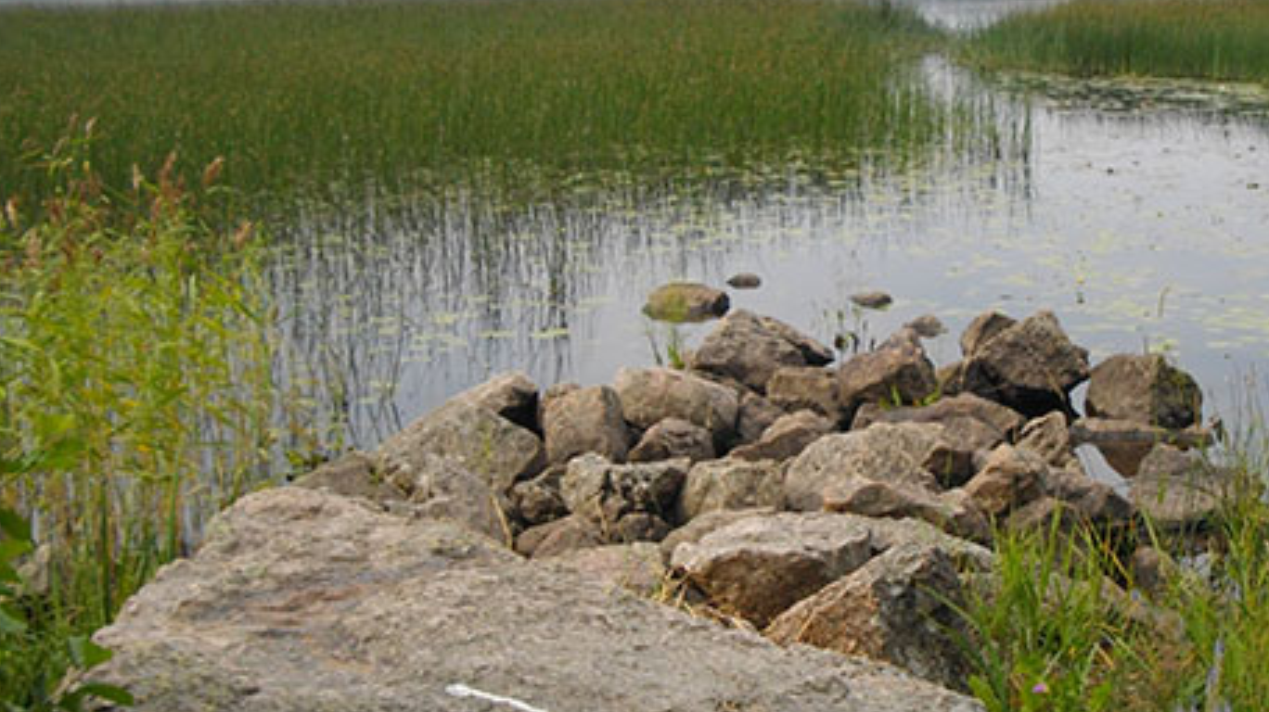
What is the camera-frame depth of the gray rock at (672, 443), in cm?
706.6
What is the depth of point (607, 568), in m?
4.46
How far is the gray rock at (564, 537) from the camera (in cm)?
572.3
